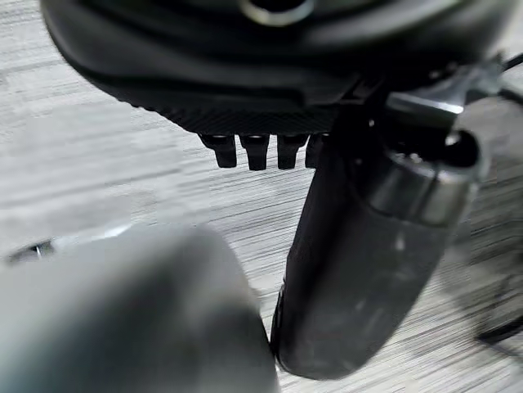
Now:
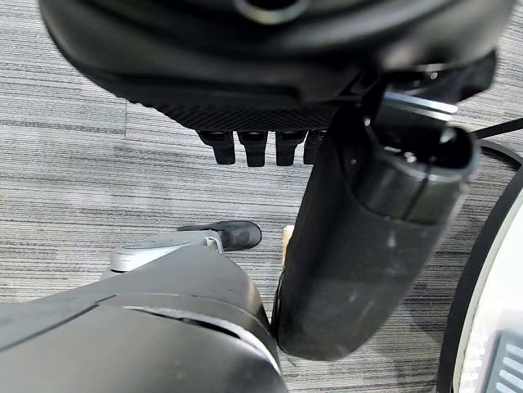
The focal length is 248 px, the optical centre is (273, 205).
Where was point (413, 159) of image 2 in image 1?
on the gripper
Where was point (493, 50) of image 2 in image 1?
on the gripper
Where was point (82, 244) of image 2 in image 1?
hidden
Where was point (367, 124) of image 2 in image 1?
on the gripper
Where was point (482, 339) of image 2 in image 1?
out of view
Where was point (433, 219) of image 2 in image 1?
on the gripper
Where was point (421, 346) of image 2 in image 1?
[469, 271]
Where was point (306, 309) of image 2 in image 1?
on the gripper
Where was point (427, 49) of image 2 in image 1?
on the gripper
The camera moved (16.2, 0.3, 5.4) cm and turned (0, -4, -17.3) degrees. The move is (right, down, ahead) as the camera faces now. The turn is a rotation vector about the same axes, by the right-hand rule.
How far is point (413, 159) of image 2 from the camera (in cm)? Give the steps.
Same point in image 1: it moves with the camera, so can't triangulate
Estimated depth ≈ 4.6 cm
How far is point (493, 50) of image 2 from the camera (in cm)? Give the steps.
Same point in image 1: it moves with the camera, so can't triangulate
Estimated depth ≈ 4.7 cm
